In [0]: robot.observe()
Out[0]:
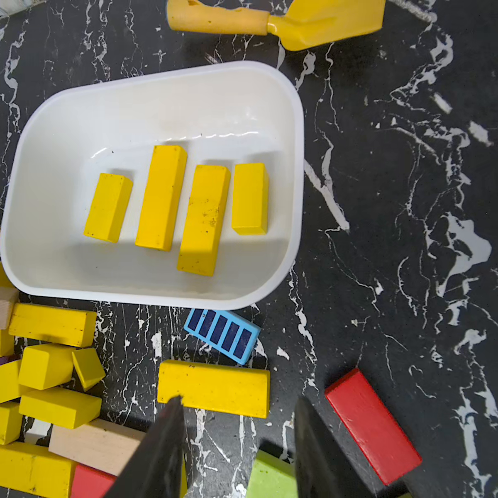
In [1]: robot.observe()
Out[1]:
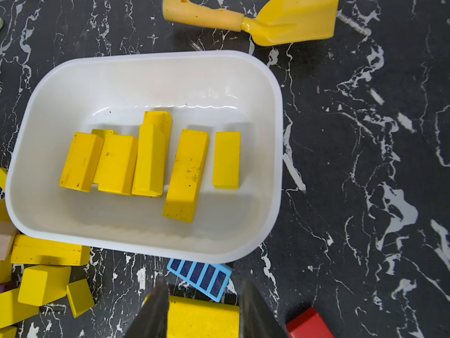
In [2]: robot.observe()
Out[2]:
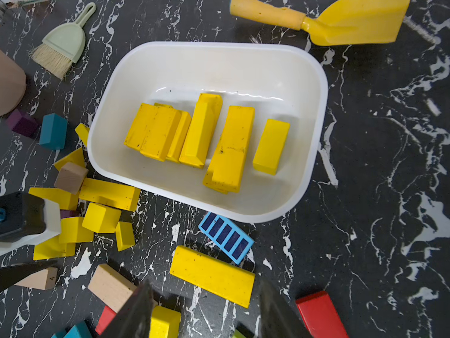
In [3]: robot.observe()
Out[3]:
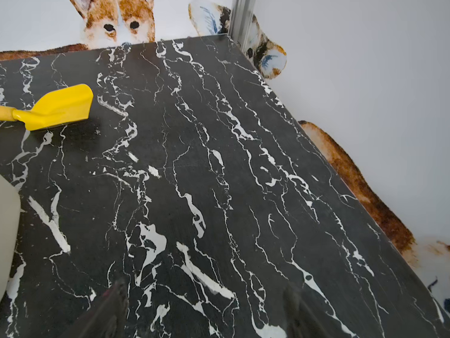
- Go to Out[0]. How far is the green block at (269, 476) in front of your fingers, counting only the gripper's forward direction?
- Roughly 48 mm.
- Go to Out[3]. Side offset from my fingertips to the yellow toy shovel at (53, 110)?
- 204 mm left, approximately.
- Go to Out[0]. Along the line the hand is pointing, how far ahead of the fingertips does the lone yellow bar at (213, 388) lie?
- Roughly 87 mm ahead of the tips.
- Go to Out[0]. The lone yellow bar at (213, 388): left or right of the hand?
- For the lone yellow bar at (213, 388), it's left.
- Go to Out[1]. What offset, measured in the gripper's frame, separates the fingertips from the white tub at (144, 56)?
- It needs 59 mm left, 96 mm up and 152 mm forward.
